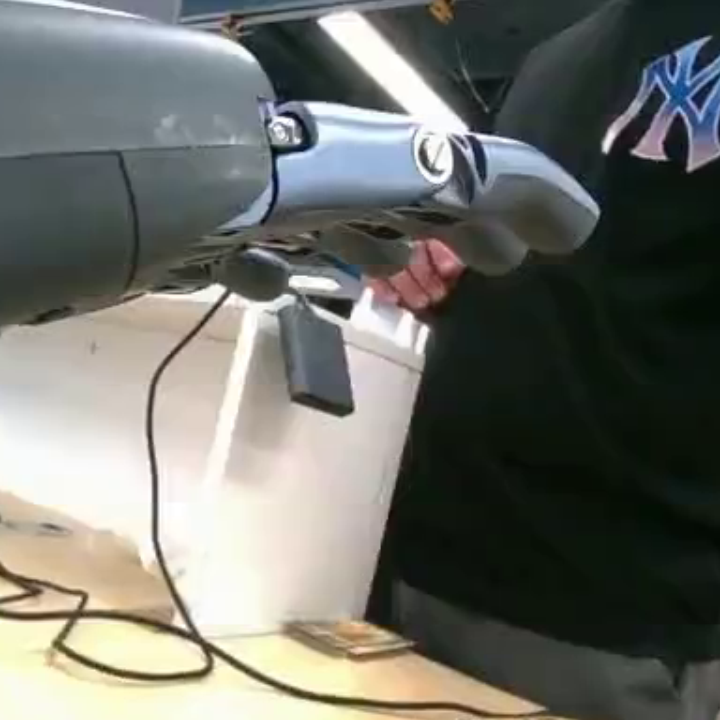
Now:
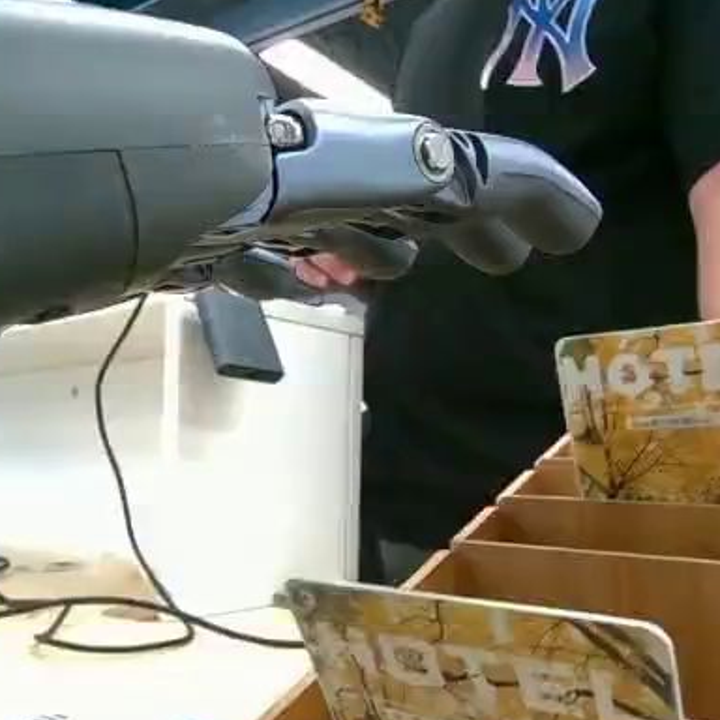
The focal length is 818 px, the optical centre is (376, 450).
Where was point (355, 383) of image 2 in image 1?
[405, 418]
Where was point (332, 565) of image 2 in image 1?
[341, 599]
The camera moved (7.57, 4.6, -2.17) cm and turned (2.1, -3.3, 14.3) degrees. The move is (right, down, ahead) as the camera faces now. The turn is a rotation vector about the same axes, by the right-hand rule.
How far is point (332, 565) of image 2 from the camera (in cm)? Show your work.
Same point in image 1: (341, 599)
Lens distortion: small
With the camera's turn undone = (341, 599) rotated by (-2.1, 3.3, -14.3) degrees = (429, 628)
Disparity in x = 429 − 332 = 97 px
Pixels from centre = 429 − 376 = 53 px
Depth = (focal length × move right − pixels from centre × move ahead) / disparity = (818 × 7.57 − 53 × (-2.17)) / 97 = (6192.26 − (-115.01)) / 97 = 6307.27 / 97 = 65.0 cm
